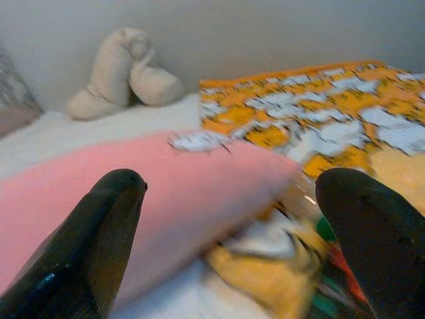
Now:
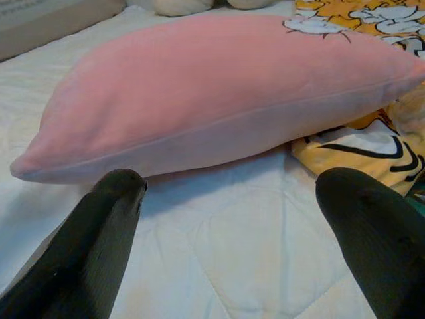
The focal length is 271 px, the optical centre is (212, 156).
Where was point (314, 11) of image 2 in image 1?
[217, 104]
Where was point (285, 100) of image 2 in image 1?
[181, 223]
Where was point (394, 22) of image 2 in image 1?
[279, 108]
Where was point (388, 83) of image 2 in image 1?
[270, 185]
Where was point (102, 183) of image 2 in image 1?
on the gripper
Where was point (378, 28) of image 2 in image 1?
[267, 113]
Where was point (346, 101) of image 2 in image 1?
[239, 208]
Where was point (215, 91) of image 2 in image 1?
hidden
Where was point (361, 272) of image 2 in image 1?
on the gripper
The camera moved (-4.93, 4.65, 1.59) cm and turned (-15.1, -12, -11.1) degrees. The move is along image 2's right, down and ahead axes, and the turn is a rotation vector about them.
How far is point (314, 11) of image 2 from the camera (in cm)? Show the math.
Same point in image 1: (217, 104)
Lens distortion: small
Corrected for the turn = (217, 104) rotated by (15.1, 12, 11.1) degrees = (297, 29)
Disparity in y = 29 - 11 = 18 px
Pixels from centre = 29 - 156 = -127 px
Depth = (focal length × move down - pixels from centre × move ahead) / disparity = (271 × 4.65 - (-127) × 1.59) / 18 = (1260.15 - (-201.93)) / 18 = 1462.08 / 18 = 81.2 cm
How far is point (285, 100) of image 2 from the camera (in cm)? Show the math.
Same point in image 1: (181, 223)
Lens distortion: small
Corrected for the turn = (181, 223) rotated by (15.1, 12, 11.1) degrees = (233, 149)
Disparity in x = 233 - 285 = -52 px
Pixels from centre = 233 - 212 = 21 px
Depth = (focal length × move right - pixels from centre × move ahead) / disparity = (271 × (-4.93) - 21 × 1.59) / (-52) = (-1336.03 - 33.39) / (-52) = -1369.42 / (-52) = 26.3 cm
